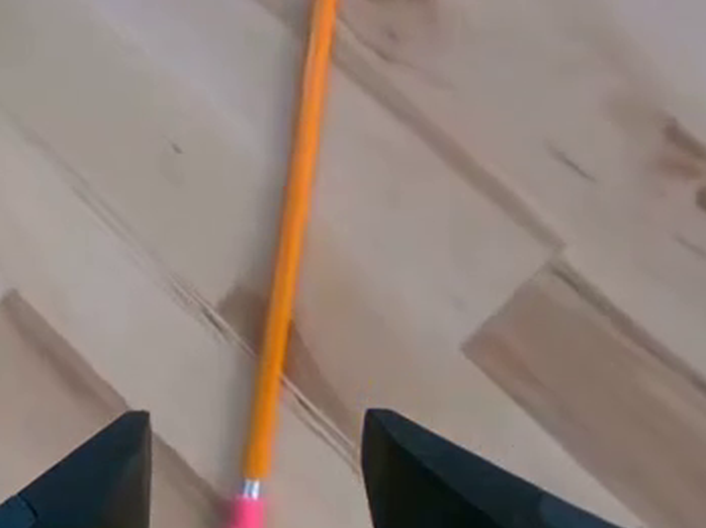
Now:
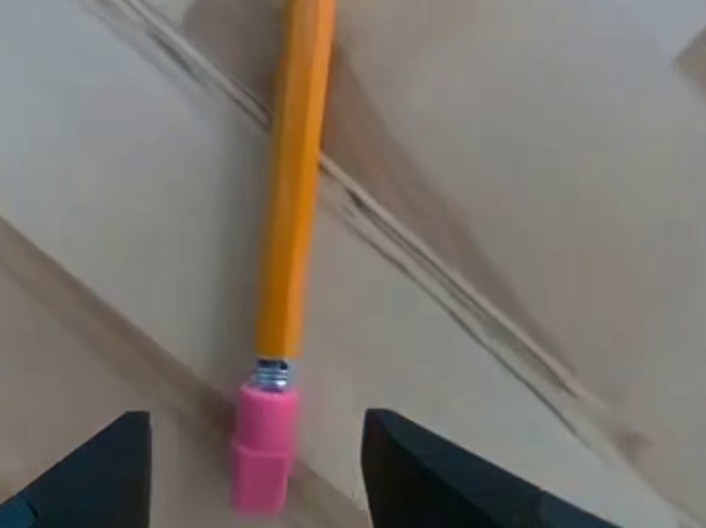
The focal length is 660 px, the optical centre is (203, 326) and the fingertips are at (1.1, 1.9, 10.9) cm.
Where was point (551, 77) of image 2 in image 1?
[397, 348]
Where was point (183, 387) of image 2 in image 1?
[203, 491]
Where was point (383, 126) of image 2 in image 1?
[315, 363]
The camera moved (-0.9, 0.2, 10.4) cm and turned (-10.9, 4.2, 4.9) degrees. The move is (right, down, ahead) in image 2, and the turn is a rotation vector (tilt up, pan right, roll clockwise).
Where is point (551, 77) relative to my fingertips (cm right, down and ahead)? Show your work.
In image 1: (397, 348)
Lens distortion: small
Corrected for the turn = (397, 348) rotated by (10.9, -4.2, -4.9) degrees = (343, 208)
Parallax in x = 343 - 551 = -208 px
Pixels from centre = 343 - 203 = 140 px
Depth = (focal length · move right - pixels from centre · move ahead) / parallax = (660 · (-0.9) - 140 · 10.4) / (-208) = (-594 - 1456) / (-208) = -2050 / (-208) = 9.9 cm
Right of the camera = (x - centre x) · depth / focal length = (551 - 203) · 9.9 / 660 = 5.2 cm
Down from the camera = (y - centre y) · depth / focal length = (77 - 326) · 9.9 / 660 = -3.7 cm
From the fingertips = (right, down, depth) - fingertips = (5.2, -3.7, 9.9) - (1.1, 1.9, 10.9) = (4.1, -5.6, -1.0) cm
Between the fingers? no
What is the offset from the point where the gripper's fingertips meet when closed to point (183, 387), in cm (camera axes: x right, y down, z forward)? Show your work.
In image 1: (203, 491)
Lens distortion: small
Corrected for the turn = (203, 491) rotated by (10.9, -4.2, -4.9) degrees = (164, 364)
Parallax in y = 364 - 387 = -23 px
Pixels from centre = 364 - 326 = 38 px
Depth = (focal length · move down - pixels from centre · move ahead) / parallax = (660 · 0.2 - 38 · 10.4) / (-23) = (132 - 395.2) / (-23) = -263.2 / (-23) = 11.4 cm
Right of the camera = (x - centre x) · depth / focal length = (183 - 203) · 11.4 / 660 = -0.3 cm
Down from the camera = (y - centre y) · depth / focal length = (387 - 326) · 11.4 / 660 = 1.1 cm
From the fingertips = (right, down, depth) - fingertips = (-0.3, 1.1, 11.4) - (1.1, 1.9, 10.9) = (-1.4, -0.8, 0.5) cm
Between the fingers? maybe
